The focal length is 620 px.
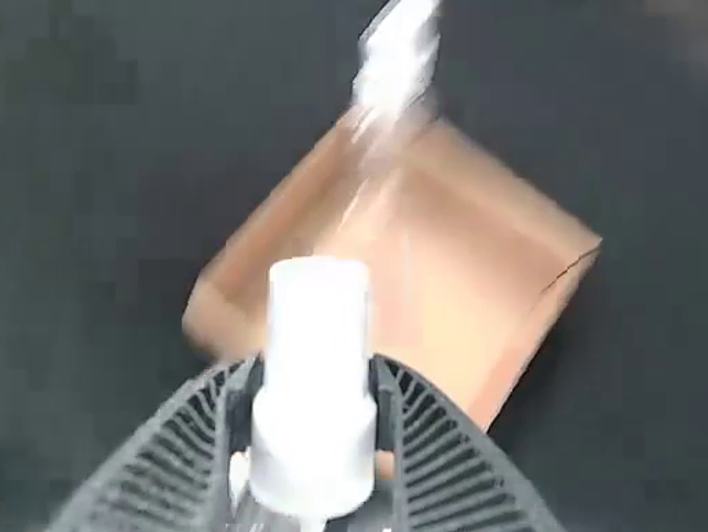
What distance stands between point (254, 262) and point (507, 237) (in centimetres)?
15.3

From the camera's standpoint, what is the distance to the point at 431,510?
3.49 inches

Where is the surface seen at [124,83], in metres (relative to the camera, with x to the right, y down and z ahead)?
(-0.152, -0.121, 0.416)

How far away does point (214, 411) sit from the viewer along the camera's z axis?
4.29 inches

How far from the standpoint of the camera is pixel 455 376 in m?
0.356

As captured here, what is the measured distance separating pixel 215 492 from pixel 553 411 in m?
0.300

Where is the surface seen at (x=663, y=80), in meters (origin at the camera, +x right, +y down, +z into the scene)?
(0.217, -0.130, 0.446)

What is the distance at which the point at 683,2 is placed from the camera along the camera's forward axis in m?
1.381

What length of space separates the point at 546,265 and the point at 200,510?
311 mm

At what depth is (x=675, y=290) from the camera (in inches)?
15.30

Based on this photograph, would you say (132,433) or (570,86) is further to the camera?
(570,86)

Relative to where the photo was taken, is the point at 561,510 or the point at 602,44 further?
the point at 602,44

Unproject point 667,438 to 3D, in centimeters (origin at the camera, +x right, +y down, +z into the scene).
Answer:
(17.7, 9.8, 35.4)

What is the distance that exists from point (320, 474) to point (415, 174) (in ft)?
0.953

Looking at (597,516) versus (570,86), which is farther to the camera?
(570,86)

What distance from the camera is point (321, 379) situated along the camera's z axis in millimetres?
118

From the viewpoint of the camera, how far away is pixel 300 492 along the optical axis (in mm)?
117

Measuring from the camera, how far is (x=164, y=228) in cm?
38.0

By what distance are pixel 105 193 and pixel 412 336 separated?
207 millimetres

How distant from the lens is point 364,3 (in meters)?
0.454

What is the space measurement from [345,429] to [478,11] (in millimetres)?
414
